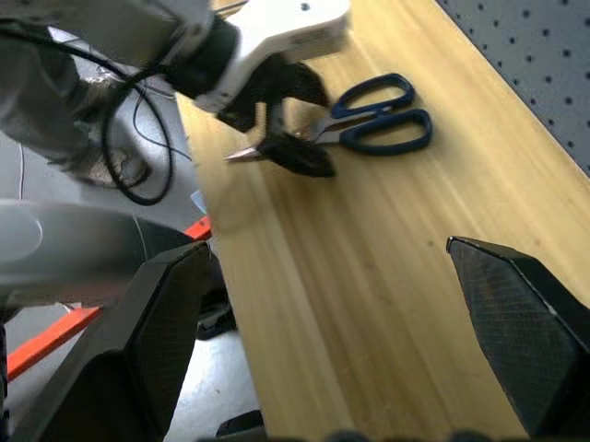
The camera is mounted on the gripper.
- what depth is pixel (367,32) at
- 37.2 cm
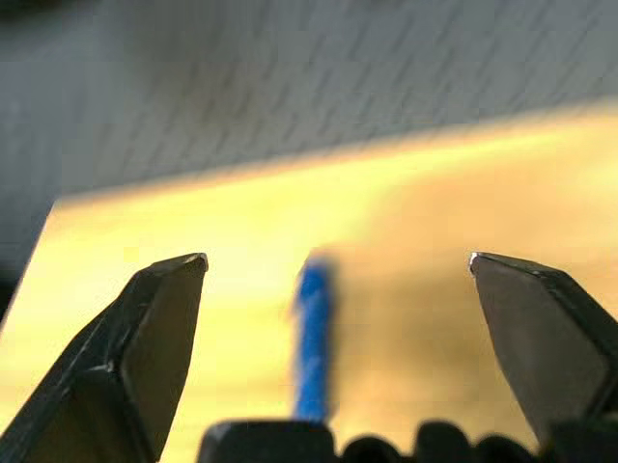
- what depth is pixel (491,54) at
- 22.9 cm
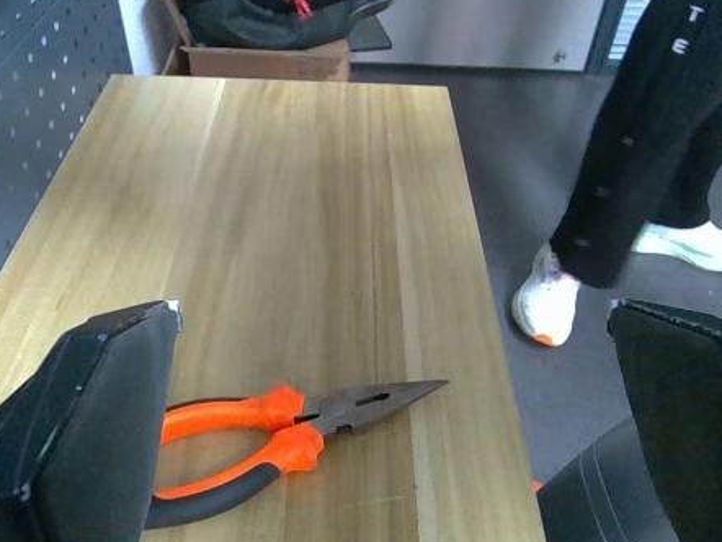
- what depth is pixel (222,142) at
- 47.4 cm
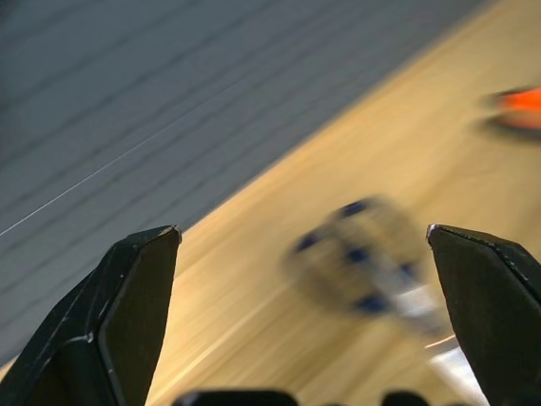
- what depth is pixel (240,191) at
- 30.8 cm
